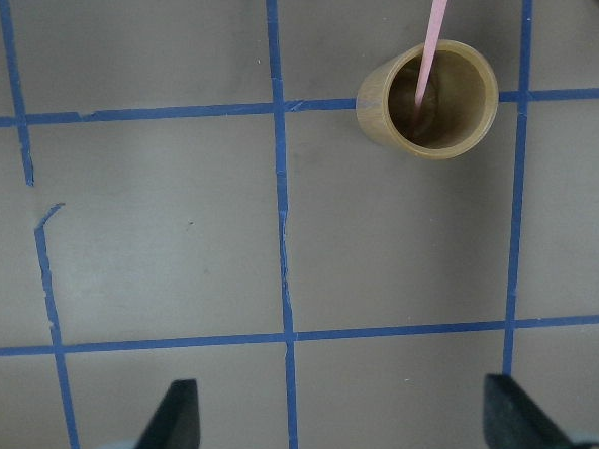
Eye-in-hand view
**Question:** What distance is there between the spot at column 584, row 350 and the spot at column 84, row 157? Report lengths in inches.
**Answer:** 22.2 in

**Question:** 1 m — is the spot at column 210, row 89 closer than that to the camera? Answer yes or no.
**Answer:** yes

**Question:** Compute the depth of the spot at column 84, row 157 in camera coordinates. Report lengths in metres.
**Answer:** 0.457 m

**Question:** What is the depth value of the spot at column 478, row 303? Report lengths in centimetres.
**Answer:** 49.9 cm

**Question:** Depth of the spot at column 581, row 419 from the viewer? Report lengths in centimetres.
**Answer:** 53.4 cm

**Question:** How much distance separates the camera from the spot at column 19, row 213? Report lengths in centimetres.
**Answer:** 46.8 cm

